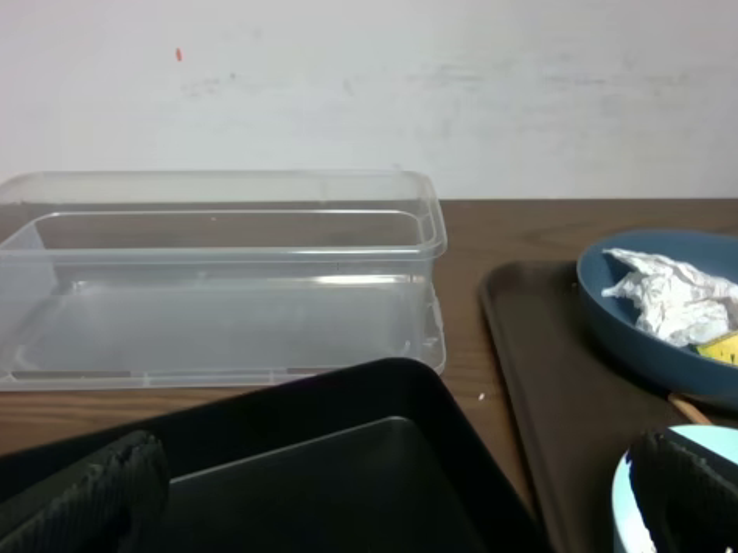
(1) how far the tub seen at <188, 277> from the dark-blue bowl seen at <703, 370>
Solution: They're about 30 centimeters apart.
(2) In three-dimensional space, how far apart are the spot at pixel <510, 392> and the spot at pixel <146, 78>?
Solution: roughly 48 centimeters
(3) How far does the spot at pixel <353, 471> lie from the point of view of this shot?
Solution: It's roughly 28 centimeters from the lens.
